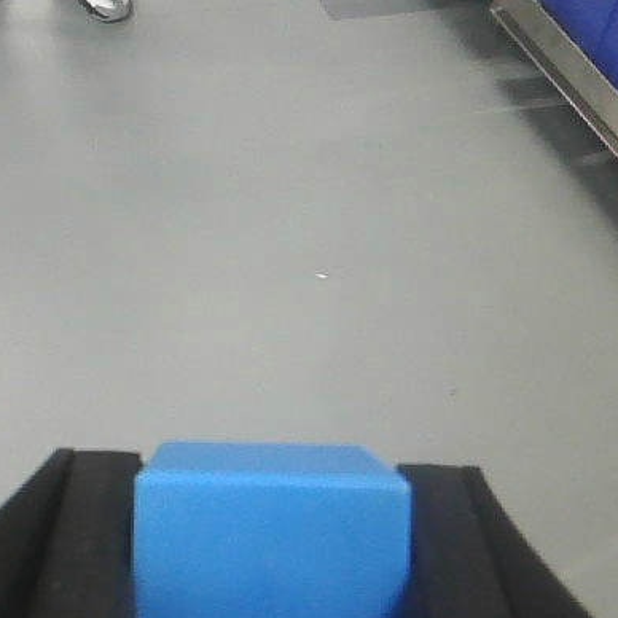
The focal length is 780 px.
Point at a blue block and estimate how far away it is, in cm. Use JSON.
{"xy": [271, 588], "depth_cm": 12.1}
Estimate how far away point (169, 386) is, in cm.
122.2
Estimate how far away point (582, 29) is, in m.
1.439
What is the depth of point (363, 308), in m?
1.354
